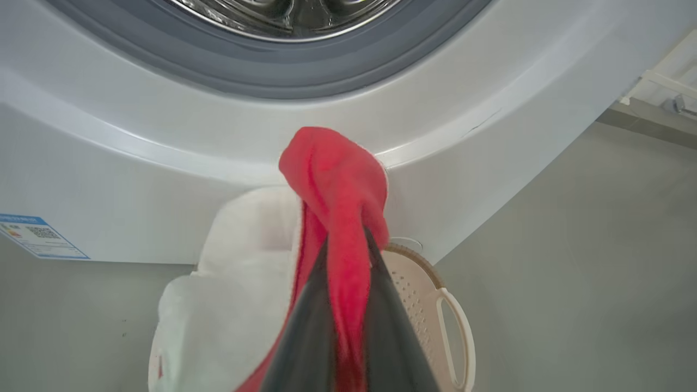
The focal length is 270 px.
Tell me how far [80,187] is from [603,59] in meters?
0.506

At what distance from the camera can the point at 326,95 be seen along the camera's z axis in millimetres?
229

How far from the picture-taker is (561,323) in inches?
21.02

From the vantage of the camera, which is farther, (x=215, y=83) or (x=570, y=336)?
(x=570, y=336)

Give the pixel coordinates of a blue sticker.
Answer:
[37, 233]

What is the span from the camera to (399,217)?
34.3cm

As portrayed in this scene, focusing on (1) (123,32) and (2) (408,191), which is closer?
(1) (123,32)

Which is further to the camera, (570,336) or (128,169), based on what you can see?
(570,336)

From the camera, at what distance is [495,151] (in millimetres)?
256

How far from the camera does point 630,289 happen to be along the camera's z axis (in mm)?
630

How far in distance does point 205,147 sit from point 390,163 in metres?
0.187

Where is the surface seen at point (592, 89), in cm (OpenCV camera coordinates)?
(19.4, -9.5, 20.4)

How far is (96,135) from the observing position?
232 millimetres

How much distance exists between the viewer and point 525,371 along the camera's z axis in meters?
0.459

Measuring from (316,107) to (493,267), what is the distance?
1.774ft

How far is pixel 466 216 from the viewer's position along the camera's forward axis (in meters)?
0.351

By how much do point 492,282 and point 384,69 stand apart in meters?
0.520

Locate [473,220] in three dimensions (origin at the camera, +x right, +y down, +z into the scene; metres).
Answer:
(0.169, 0.019, 0.362)
